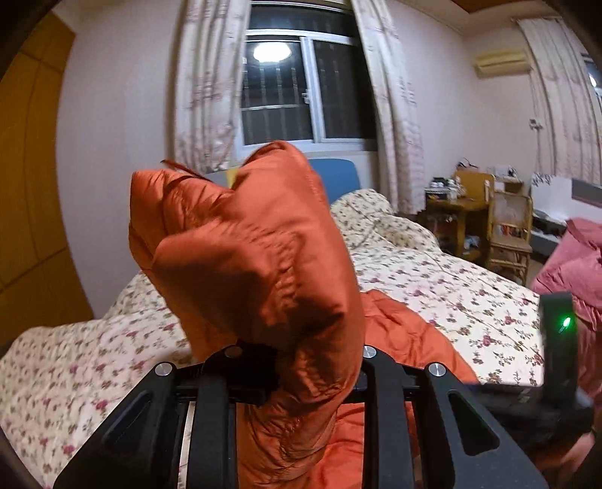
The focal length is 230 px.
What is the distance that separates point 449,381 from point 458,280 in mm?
556

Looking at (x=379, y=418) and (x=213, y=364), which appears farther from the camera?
(x=213, y=364)

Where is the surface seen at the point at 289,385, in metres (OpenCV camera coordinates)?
(-0.004, 0.046, 0.070)

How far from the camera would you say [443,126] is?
1.642m

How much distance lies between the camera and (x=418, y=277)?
0.540 meters

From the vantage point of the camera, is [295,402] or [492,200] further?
[492,200]

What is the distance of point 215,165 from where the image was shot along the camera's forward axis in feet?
3.793

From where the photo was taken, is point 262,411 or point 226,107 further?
point 226,107

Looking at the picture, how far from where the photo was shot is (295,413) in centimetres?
7.2

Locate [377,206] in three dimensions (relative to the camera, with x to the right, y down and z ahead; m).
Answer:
(0.425, -0.251, 1.224)

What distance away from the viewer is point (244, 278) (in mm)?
63

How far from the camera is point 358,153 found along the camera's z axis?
4.989 ft

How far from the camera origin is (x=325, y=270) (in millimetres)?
63

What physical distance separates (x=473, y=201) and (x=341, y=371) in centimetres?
204.4

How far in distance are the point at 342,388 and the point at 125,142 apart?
5.457ft

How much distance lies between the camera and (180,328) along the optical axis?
16.71 inches

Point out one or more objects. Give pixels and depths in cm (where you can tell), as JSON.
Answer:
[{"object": "floral bed", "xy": [433, 286], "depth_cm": 48.9}, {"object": "window", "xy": [305, 98]}, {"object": "wooden chair", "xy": [508, 233]}, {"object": "cluttered side table", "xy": [452, 196], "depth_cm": 153.3}, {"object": "orange quilted jacket", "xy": [256, 263], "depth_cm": 6.1}]

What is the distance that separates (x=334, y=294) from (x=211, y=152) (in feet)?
4.250
